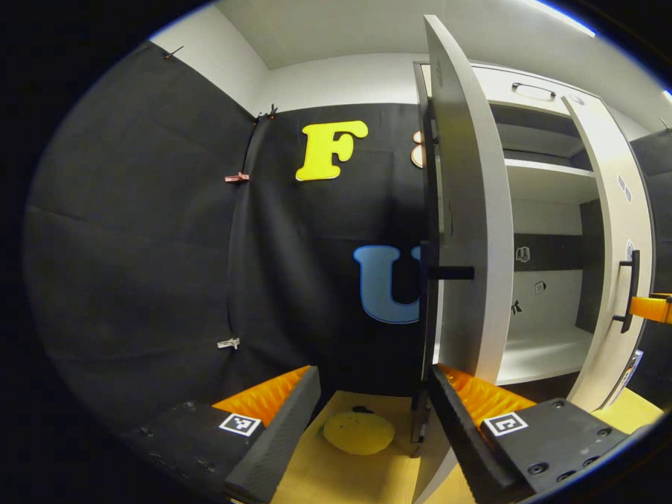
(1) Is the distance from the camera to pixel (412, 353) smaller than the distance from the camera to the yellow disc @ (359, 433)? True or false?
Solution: false
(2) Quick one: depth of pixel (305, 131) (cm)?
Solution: 92.4
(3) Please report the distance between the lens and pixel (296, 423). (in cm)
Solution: 8.9
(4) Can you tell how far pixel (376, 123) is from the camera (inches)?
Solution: 34.1
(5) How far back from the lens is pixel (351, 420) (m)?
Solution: 0.537
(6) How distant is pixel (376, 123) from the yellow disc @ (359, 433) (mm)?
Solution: 1257
